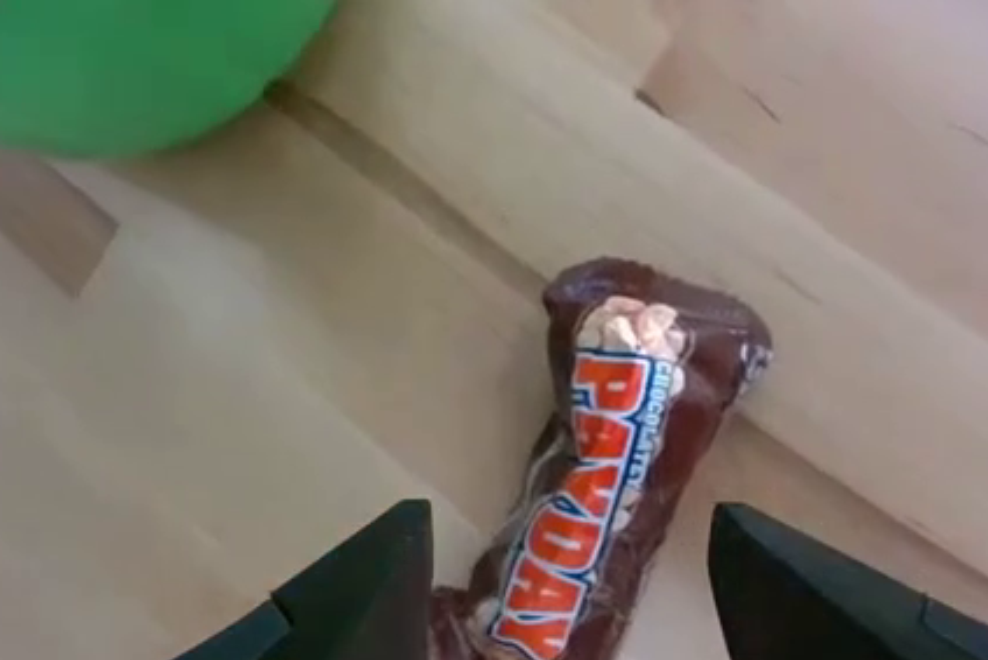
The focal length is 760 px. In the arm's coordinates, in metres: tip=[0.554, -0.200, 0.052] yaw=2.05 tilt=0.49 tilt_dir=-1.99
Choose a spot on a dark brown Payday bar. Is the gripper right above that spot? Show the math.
Dark brown Payday bar: at (581, 504)
Where the gripper would land: (621, 524)
Error right in the picture: about -0.006 m
Error up in the picture: about 0.003 m
Picture right, in the arm's axes = (cos(yaw), sin(yaw)) = (cos(2.05), sin(2.05)) = (-0.461, 0.887)
Picture up, in the arm's axes = (-sin(yaw), cos(yaw)) = (-0.887, -0.461)
Move = error right * picture right + error up * picture up = -0.006 * (-0.461, 0.887) + 0.003 * (-0.887, -0.461) = (0.000, -0.007) m
Goal = tip + move = (0.554, -0.200) + (0.000, -0.007) = (0.554, -0.207) m
Distance to move = sqrt(0.000^2 + (-0.007)^2) = 0.007 m
Lined up (within 0.02 m)? 0.007 < 0.02, so yes
